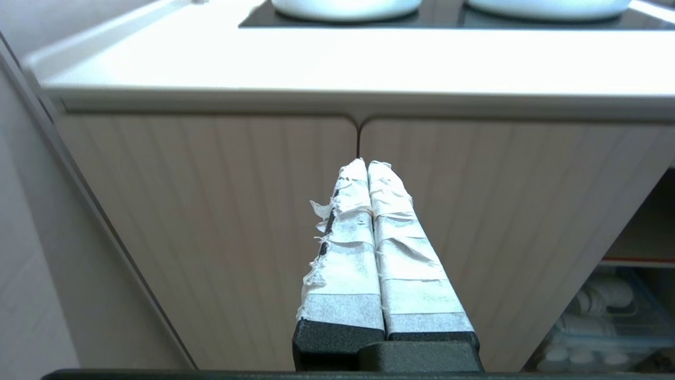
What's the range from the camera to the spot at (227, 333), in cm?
The depth is 76.8 cm.
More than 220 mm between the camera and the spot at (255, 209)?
Yes.
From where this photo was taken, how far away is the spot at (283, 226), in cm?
It's roughly 54.4 cm from the lens.
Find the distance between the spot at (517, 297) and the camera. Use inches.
Estimated at 25.5 in.
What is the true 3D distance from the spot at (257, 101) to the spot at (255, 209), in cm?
Roughly 17.4 cm in a straight line.
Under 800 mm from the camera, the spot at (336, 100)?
Yes.
